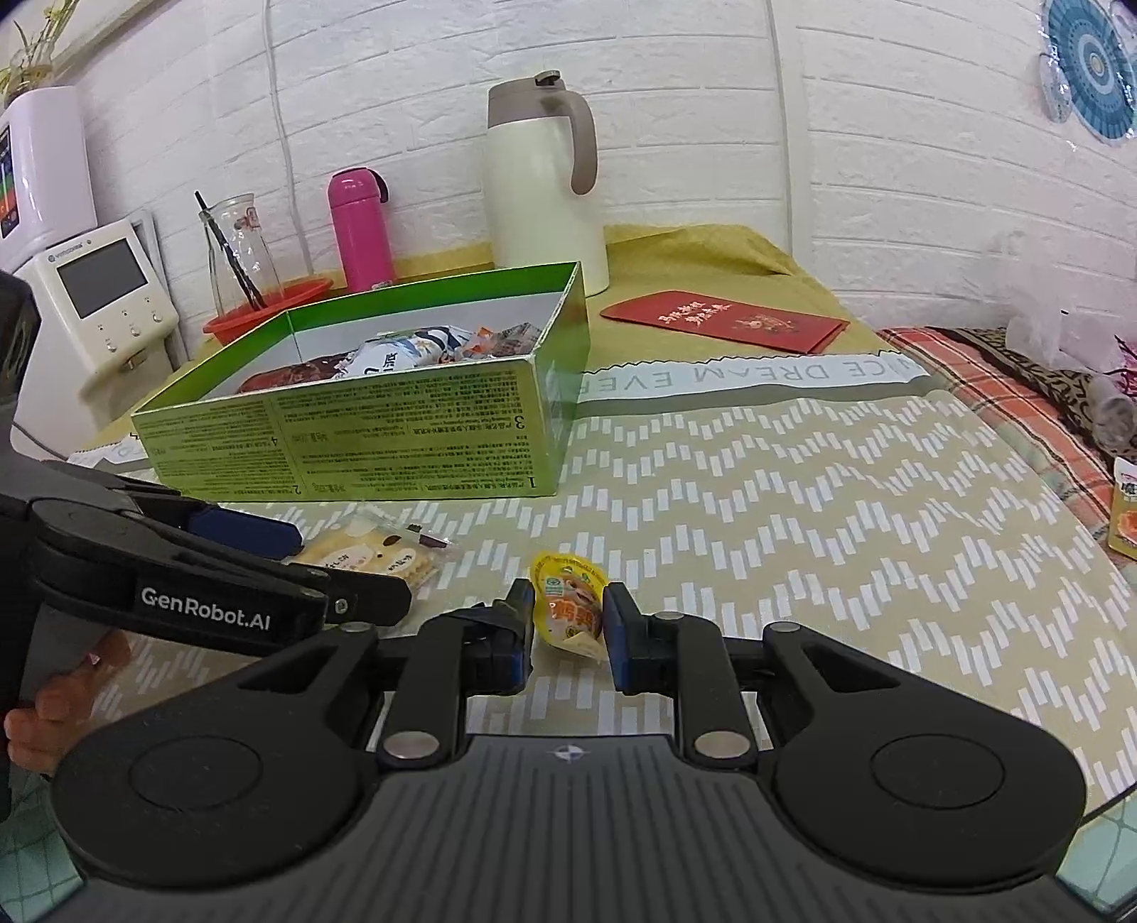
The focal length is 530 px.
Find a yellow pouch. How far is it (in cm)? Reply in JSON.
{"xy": [568, 604], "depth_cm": 14.7}
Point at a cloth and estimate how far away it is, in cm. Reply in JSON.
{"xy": [817, 512], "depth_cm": 21.3}
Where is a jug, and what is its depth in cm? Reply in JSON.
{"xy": [543, 185], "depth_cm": 50.1}
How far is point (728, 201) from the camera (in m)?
0.603
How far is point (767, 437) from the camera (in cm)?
27.0
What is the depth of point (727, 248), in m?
0.595
